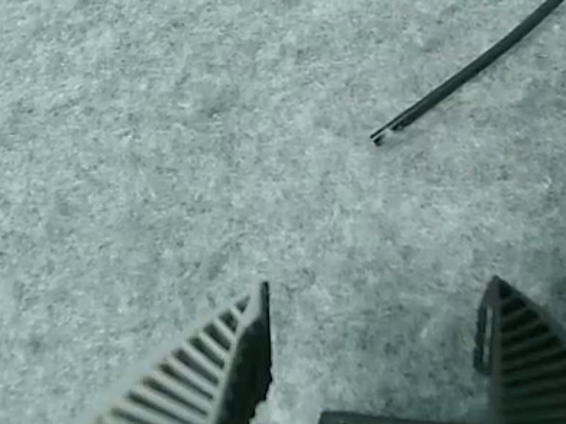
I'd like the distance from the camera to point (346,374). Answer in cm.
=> 17
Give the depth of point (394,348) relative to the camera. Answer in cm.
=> 17
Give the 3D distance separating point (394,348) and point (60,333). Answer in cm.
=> 10
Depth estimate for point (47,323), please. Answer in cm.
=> 20
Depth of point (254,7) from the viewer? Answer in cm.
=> 22
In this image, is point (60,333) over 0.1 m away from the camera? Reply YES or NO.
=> YES
